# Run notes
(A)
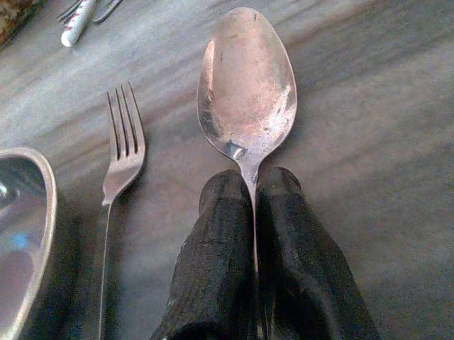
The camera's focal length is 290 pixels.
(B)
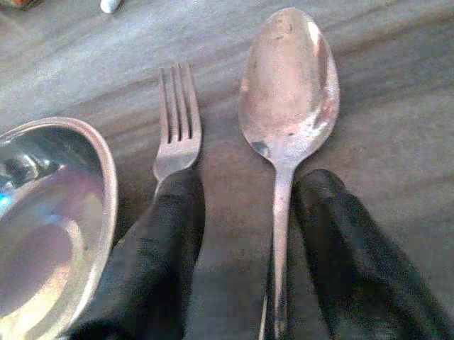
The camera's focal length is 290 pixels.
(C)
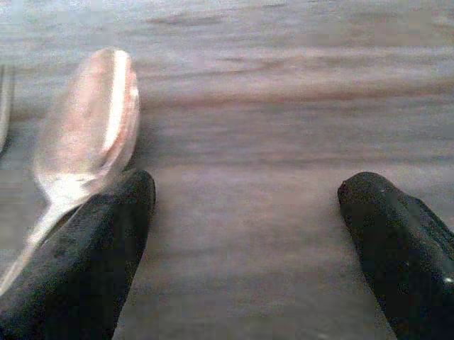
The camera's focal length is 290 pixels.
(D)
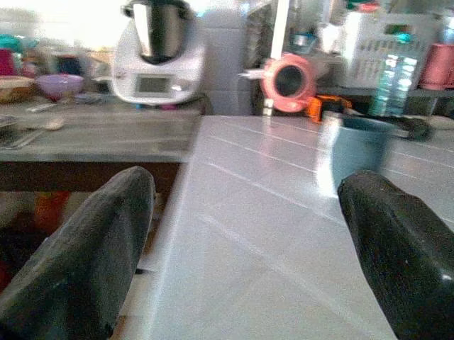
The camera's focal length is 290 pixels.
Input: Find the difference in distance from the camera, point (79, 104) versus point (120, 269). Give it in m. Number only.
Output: 0.827
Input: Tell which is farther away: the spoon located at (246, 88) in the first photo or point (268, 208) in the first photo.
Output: spoon located at (246, 88) in the first photo
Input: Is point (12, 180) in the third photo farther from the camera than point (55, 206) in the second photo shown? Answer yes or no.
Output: no
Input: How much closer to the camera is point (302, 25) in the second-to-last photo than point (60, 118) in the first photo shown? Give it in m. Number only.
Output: 0.033
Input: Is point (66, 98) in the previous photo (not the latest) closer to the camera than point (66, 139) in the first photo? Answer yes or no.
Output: yes
